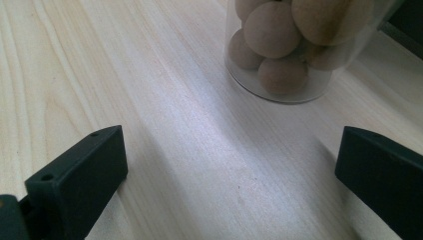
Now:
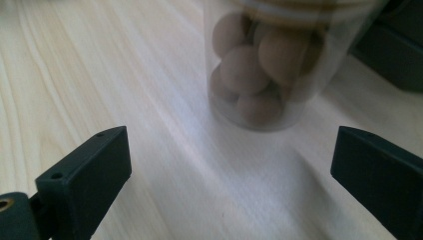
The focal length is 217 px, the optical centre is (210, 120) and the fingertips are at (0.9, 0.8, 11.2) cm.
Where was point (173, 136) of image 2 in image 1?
[186, 102]
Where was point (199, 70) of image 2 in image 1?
[216, 39]
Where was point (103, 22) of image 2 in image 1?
out of view
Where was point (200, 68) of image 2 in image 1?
[217, 37]
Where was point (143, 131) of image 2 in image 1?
[154, 97]
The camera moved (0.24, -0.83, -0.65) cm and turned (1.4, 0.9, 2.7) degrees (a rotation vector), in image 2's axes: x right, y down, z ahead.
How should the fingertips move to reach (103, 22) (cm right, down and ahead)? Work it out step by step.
Same point in image 1: out of view, so can't triangulate
Depth by eye ≈ 16.1 cm
Right of the camera = (x − centre x) × depth ÷ focal length = (103 − 210) × 16.1 ÷ 217 = -7.9 cm
Down from the camera = (y − centre y) × depth ÷ focal length = (22 − 120) × 16.1 ÷ 217 = -7.3 cm
From the fingertips = (right, down, depth) − fingertips = (-7.9, -7.3, 16.1) − (0.9, 0.8, 11.2) = (-8.8, -8.1, 4.9) cm
Between the fingers? no
